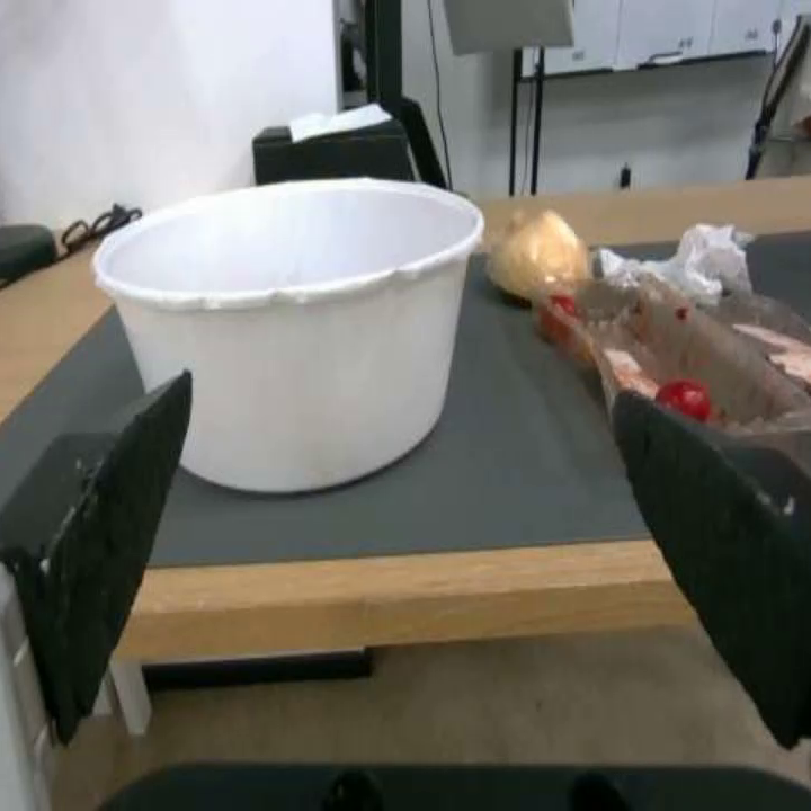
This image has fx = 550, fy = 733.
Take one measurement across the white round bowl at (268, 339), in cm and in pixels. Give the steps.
Actual span ≈ 17.7 cm
Opposite edges: (135, 359), (458, 313)
Span in the image = √((458 - 135)² + (359 - 313)²) = 326 px
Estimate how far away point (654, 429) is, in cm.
10.8
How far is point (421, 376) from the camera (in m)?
0.306
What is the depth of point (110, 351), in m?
0.471
